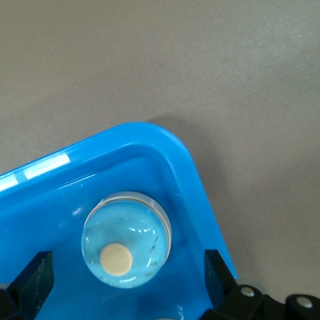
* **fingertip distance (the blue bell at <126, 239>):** 2.0 centimetres.
